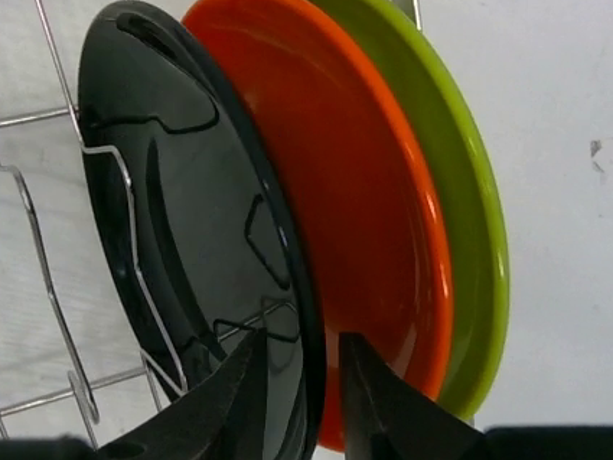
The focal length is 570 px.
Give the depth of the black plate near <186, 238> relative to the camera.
Maybe 0.172 m.
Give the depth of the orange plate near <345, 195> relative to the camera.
Maybe 0.141 m.
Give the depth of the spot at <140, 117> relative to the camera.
Maybe 0.172 m.
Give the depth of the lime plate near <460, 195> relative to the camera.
Maybe 0.124 m.
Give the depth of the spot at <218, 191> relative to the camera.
Maybe 0.150 m.
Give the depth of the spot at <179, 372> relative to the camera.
Maybe 0.208 m.
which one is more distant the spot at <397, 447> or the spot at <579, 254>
The more distant is the spot at <579, 254>.
